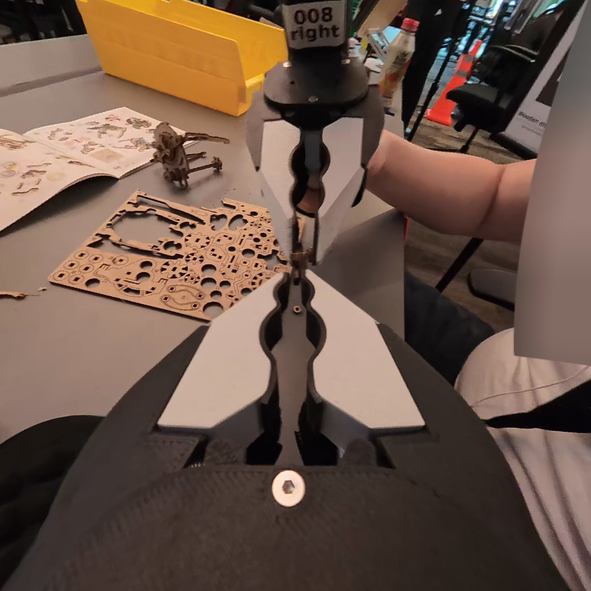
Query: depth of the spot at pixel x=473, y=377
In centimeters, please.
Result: Depth: 30.9cm.
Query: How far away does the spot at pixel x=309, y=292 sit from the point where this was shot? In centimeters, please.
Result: Maybe 11.8cm.
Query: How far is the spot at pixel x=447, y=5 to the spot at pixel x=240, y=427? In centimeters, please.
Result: Just about 204.7cm.
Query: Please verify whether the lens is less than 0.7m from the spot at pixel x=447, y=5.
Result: No.
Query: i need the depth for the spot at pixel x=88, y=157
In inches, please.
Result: That's 12.6in.
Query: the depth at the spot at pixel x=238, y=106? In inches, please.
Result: Roughly 18.4in.
